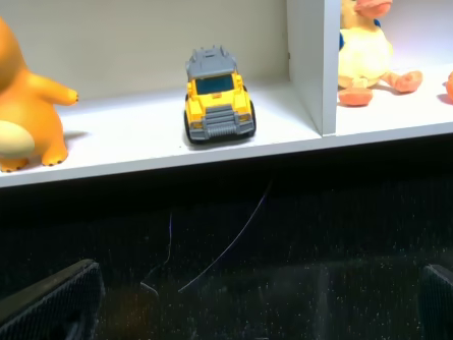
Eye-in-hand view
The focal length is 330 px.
the yellow truck located at (220,112) width (real) (centimetres): 5.4
the yellow duck plush located at (366,50) distance from lens (centimetres): 32.5
the yellow truck located at (220,112) distance from lens (centimetres): 27.8
